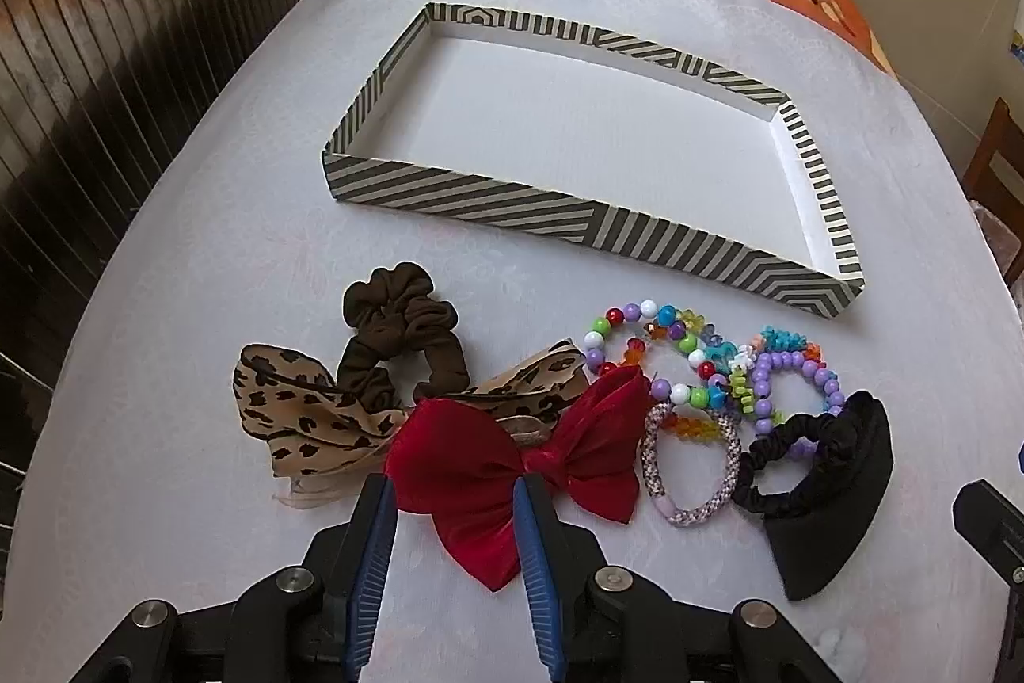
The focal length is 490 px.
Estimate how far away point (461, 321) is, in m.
0.236
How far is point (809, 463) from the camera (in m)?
0.208
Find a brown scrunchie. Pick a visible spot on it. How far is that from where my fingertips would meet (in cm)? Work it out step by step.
Where the fingertips would meet: at (455, 489), depth ≈ 13.1 cm
Brown scrunchie: at (396, 338), depth ≈ 20.8 cm
Ahead = object depth - fingertip depth = 20.8 - 13.1 = 7.7 cm
Right of the fingertips ≈ -2.6 cm
Down from the fingertips ≈ -4.5 cm
Distance = √(ahead² + right² + down²) = √(7.7² + (-2.6)² + (-4.5)²) = 9.3 cm
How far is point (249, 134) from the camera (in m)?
0.298
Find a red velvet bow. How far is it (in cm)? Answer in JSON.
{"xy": [496, 471], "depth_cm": 17.9}
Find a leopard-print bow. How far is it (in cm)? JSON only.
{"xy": [307, 421], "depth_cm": 17.7}
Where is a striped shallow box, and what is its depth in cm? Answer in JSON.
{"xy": [502, 206], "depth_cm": 24.6}
